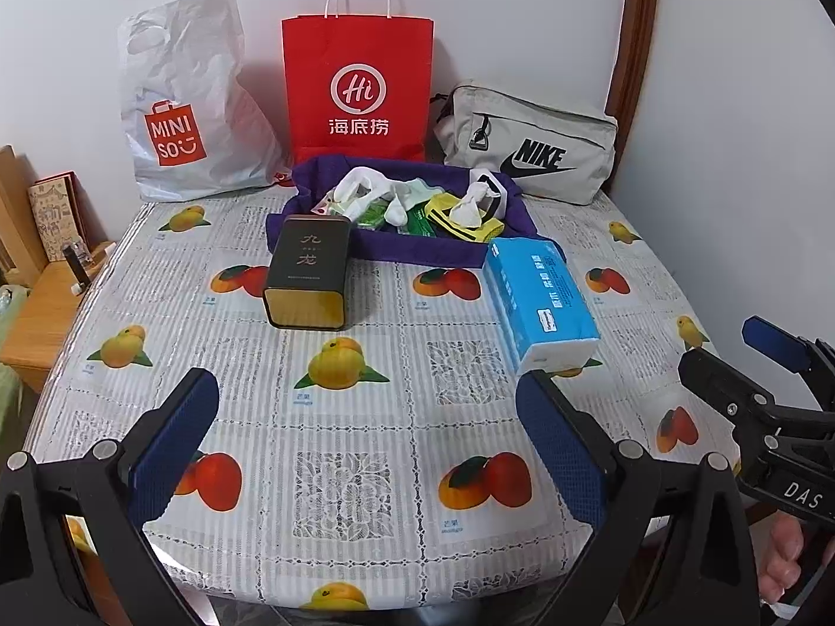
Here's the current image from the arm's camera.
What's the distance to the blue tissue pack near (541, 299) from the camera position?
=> approx. 0.338m
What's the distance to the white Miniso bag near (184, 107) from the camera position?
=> approx. 0.419m
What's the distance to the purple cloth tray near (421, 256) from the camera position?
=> approx. 0.449m
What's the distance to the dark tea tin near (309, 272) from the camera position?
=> approx. 0.350m
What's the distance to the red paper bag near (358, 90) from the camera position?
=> approx. 0.515m
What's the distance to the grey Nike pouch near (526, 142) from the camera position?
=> approx. 0.550m
